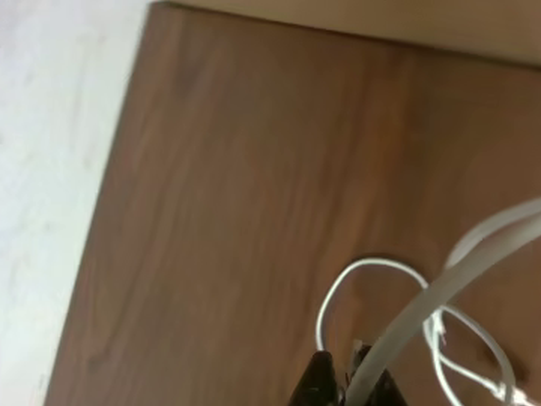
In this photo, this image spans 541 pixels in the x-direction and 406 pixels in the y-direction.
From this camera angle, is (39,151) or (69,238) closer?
(39,151)

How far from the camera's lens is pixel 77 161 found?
549mm

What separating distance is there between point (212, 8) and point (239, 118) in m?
0.112

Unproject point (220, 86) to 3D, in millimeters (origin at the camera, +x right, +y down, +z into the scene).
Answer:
(-44, -106, 460)

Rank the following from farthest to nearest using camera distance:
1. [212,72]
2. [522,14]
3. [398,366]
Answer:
[212,72] → [398,366] → [522,14]

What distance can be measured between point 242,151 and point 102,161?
0.684ft

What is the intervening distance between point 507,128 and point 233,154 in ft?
0.772

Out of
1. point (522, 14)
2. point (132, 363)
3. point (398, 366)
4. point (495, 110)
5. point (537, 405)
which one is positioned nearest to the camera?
point (522, 14)

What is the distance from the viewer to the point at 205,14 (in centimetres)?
48.3

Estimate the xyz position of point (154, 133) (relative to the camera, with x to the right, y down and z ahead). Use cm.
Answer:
(-11.6, -7.1, 51.9)

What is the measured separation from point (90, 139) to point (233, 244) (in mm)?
224

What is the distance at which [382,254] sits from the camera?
13.14 inches

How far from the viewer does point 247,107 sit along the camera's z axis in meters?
0.435

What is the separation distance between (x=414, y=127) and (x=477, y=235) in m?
0.087

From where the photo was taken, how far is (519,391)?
0.265m

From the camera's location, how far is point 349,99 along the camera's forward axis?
0.364 m

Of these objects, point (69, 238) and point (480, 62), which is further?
point (69, 238)

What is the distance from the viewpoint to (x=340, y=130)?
0.368 m

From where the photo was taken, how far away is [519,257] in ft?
0.895

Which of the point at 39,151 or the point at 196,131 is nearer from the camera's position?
the point at 196,131

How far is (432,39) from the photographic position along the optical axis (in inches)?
12.11

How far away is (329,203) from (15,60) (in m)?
0.325

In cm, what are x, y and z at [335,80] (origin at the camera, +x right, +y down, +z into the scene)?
(5.1, -9.4, 37.4)
